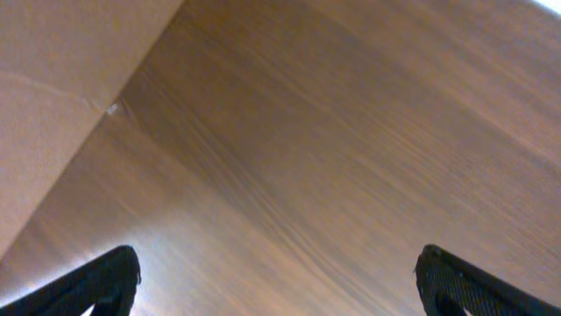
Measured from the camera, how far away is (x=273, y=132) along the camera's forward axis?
1.231 feet

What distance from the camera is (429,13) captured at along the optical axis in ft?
1.169

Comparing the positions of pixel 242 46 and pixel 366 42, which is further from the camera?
pixel 242 46

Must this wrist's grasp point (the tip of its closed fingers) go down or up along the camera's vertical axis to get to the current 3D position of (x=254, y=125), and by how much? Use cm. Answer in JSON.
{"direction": "up", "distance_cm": 7.8}

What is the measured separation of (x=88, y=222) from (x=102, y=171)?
7.5 centimetres

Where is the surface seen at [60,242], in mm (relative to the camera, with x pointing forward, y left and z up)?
(410, 322, -122)

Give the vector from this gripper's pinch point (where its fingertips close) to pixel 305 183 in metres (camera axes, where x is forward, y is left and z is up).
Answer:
(0.269, -0.031, 0.003)

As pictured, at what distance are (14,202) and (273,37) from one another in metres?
0.422

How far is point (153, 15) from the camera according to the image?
38.8 centimetres

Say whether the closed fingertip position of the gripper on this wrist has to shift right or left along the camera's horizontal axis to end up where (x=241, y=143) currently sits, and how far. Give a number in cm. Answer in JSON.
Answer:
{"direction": "left", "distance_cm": 5.3}

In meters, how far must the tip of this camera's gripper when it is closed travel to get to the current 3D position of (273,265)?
0.287

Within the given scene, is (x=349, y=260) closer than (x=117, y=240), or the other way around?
(x=349, y=260)

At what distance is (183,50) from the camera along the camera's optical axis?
1.319 ft

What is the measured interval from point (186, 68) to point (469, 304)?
1.344ft

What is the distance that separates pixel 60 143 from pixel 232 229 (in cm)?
26.9

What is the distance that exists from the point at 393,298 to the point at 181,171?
1.034ft

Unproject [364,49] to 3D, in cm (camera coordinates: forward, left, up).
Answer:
(36.5, -10.5, 14.0)

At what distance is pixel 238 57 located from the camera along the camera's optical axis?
1.276ft

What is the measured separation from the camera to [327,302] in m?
0.351

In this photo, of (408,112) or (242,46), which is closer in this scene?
(408,112)

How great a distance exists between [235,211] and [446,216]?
261 millimetres

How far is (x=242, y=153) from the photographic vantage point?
37.9 centimetres

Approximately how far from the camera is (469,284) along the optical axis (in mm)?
70

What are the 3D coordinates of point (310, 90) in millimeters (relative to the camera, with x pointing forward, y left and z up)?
(372, -37, 89)

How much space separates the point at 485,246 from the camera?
0.331 metres
